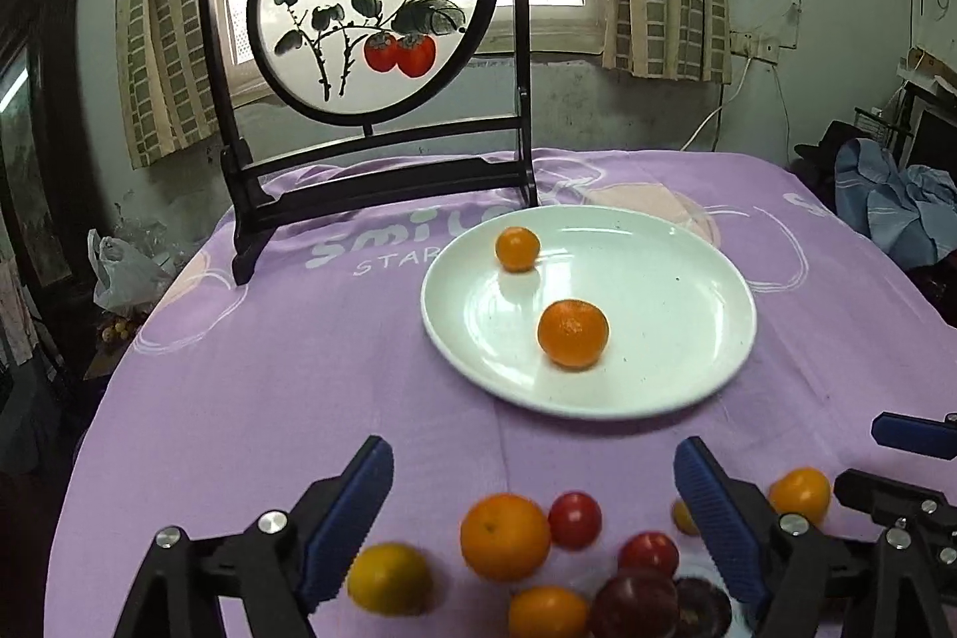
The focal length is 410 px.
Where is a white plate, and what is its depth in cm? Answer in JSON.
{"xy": [666, 305], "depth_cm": 32.1}
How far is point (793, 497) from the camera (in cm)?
17.1
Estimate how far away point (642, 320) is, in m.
0.308
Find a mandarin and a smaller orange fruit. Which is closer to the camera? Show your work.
Mandarin: pixel (571, 331), depth ≈ 25.3 cm
Smaller orange fruit: pixel (519, 249), depth ≈ 34.2 cm
Comparison: 25.3 < 34.2
Closer: mandarin
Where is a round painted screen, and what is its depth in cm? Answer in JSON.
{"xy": [371, 14], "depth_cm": 28.5}
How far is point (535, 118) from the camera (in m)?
0.967
